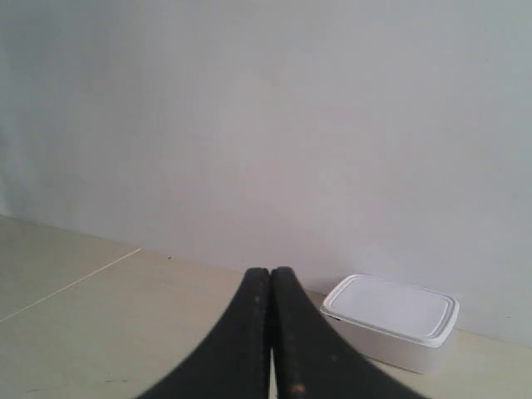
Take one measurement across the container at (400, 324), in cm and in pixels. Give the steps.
Physical size ≈ 18.8 cm
Opposite edges: (325, 300), (449, 339)
Apparent size = √((449 - 325)² + (339 - 300)²) = 130 px
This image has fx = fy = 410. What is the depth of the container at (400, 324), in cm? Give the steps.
Distance = focal length · physical size / apparent size = 410 · 18.8 / 130 = 59.3 cm
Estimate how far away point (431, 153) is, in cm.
57.6
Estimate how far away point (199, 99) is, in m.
0.722
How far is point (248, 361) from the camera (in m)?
0.072
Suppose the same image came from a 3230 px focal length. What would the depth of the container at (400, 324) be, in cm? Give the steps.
Distance = focal length · physical size / apparent size = 3230 · 18.8 / 130 = 467.1 cm
